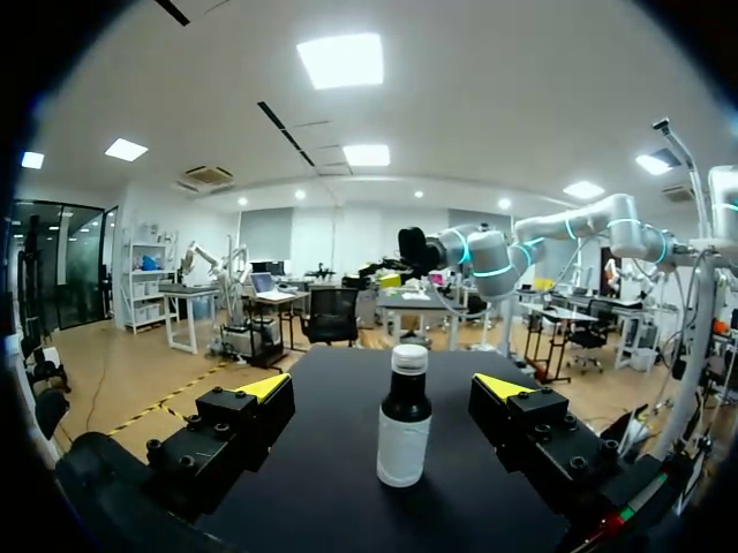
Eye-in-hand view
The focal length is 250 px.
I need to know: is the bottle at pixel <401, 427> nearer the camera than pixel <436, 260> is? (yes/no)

Yes

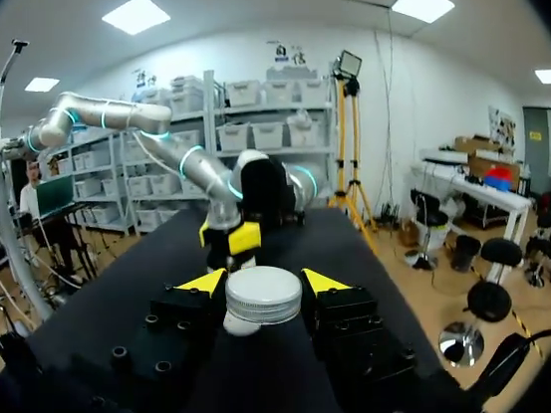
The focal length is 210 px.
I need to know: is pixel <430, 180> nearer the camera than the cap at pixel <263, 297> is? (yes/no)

No

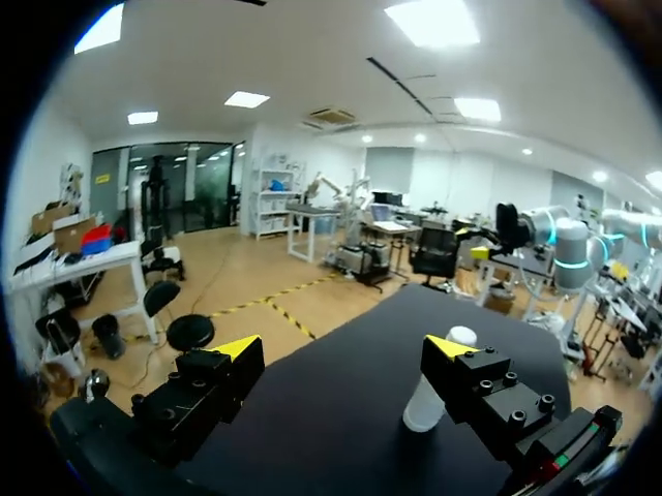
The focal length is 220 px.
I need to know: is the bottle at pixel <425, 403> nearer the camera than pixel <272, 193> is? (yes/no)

Yes

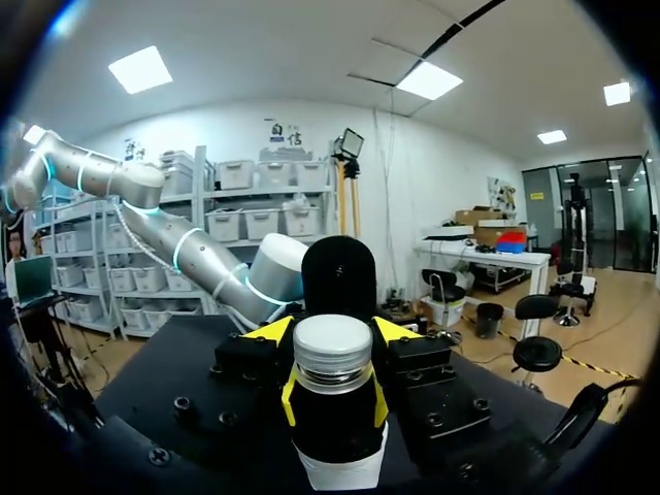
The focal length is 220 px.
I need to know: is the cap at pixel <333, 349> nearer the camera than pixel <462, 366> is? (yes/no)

Yes

